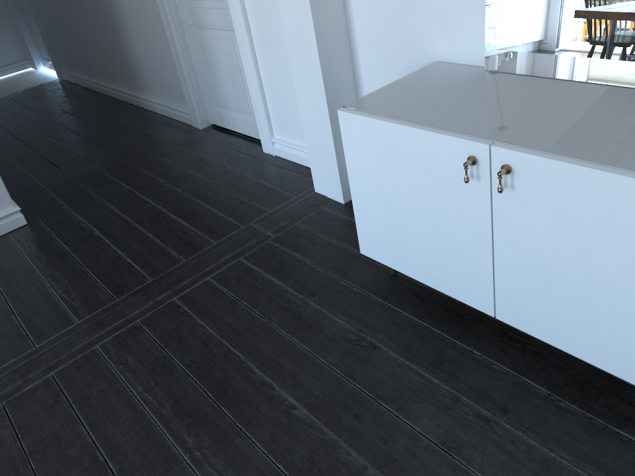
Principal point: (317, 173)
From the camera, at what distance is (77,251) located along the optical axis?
2801mm

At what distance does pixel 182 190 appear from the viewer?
10.6 feet

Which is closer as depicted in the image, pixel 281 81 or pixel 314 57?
pixel 314 57

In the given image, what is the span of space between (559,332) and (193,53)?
3053mm

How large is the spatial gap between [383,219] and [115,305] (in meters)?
1.23

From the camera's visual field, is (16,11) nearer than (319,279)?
No

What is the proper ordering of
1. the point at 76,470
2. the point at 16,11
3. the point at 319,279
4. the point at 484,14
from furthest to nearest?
the point at 16,11 > the point at 319,279 > the point at 484,14 > the point at 76,470

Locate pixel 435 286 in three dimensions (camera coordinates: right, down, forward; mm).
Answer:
(409, 394, 1900)

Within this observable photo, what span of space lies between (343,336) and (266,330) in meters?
0.30

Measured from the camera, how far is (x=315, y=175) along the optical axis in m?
2.85

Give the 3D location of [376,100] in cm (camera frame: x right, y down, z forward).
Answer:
(74, -91, 682)

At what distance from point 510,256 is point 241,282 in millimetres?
1177

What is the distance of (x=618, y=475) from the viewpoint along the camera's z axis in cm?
136

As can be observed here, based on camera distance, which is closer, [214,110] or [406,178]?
[406,178]

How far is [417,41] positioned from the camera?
2.23m

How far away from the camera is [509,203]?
1500 millimetres

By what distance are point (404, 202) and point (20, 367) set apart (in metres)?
1.58

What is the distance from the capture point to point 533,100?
774cm

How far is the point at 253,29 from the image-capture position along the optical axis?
3.07m

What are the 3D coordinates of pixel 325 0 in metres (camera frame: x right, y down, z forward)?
(0.03, -0.75, 2.37)

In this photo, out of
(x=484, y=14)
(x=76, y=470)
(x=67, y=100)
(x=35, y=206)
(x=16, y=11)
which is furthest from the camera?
(x=16, y=11)

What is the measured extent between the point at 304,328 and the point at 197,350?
1.31 ft

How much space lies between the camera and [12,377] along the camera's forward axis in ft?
6.69
